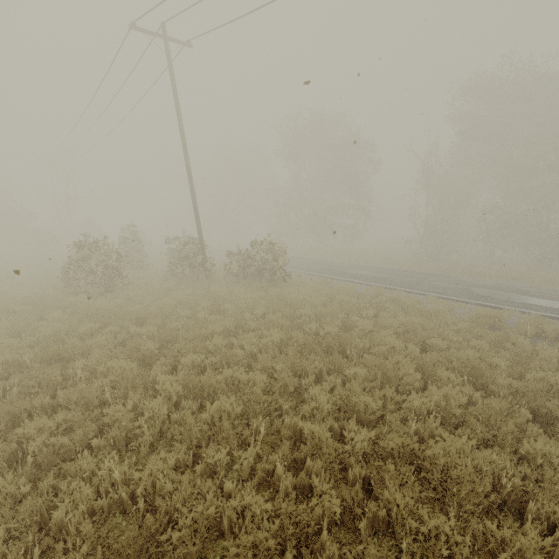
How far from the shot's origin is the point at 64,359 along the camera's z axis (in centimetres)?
702

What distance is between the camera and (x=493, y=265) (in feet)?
79.4

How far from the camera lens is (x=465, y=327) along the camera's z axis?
30.7ft

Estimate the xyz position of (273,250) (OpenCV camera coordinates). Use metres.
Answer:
(-0.31, -1.62, 15.45)

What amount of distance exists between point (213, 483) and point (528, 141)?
3341cm

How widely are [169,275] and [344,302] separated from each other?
977cm

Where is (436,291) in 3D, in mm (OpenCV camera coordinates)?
(8248, 620, 14703)

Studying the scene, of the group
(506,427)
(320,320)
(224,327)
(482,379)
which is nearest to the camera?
(506,427)

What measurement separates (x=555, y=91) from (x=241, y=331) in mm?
32979

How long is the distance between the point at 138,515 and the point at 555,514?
511 cm

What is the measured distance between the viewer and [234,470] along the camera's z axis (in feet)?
14.1

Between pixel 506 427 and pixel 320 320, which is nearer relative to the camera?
pixel 506 427

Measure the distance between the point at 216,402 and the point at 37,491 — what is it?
2.45 m

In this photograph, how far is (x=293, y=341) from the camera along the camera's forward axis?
26.4 ft

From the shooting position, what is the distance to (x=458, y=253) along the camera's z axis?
32.9 meters

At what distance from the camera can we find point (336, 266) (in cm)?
2194

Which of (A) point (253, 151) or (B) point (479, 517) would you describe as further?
(A) point (253, 151)

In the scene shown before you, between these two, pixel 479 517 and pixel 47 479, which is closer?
pixel 479 517

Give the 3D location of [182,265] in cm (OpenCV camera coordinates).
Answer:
(-529, -78, 1520)

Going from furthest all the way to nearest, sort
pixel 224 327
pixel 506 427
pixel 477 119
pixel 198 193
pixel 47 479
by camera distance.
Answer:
pixel 198 193 > pixel 477 119 > pixel 224 327 > pixel 506 427 > pixel 47 479

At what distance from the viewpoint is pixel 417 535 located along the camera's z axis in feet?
11.3
